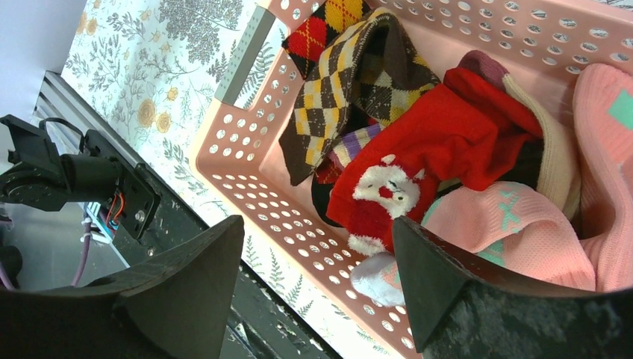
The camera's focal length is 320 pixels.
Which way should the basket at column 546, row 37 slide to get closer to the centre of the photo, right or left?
left
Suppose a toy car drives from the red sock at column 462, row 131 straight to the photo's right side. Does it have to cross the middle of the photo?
no
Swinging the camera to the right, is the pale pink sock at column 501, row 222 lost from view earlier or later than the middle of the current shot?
later
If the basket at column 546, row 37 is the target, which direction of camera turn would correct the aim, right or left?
right
